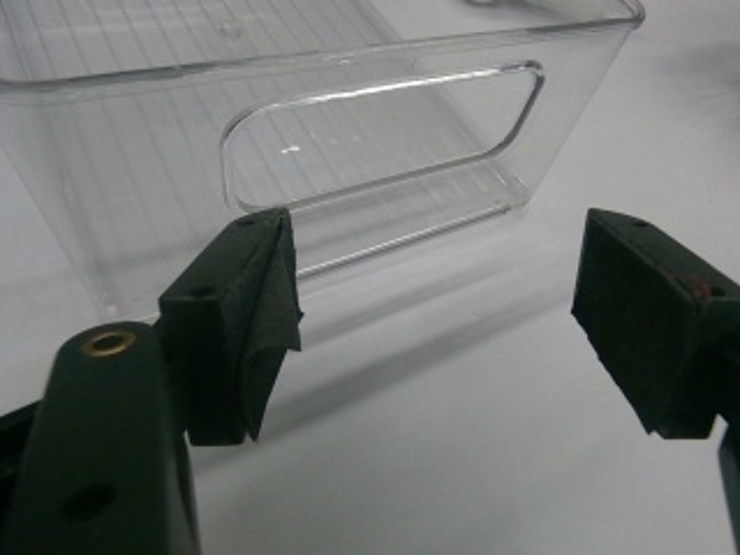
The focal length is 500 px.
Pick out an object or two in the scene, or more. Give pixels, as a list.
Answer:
- clear plastic tray [387,93]

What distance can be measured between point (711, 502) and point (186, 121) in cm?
17.1

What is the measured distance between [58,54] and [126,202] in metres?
0.140

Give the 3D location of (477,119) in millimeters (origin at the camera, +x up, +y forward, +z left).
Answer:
(72, 224, -49)

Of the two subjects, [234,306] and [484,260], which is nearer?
[234,306]

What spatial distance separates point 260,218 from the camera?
0.101 metres

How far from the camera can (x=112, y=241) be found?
11.0cm

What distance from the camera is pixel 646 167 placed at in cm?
22.6

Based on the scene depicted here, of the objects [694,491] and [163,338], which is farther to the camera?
[694,491]

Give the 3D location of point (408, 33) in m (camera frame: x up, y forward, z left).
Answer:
(0.124, 0.254, -0.020)

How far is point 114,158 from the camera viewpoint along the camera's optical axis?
0.091m

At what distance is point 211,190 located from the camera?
0.358ft

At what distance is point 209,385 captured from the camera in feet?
0.251

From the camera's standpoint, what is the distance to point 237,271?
0.262 ft

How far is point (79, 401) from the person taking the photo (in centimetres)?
6.4

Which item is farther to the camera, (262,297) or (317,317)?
(317,317)

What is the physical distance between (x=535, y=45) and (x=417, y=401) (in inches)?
3.92

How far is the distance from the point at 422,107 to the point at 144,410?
0.190m
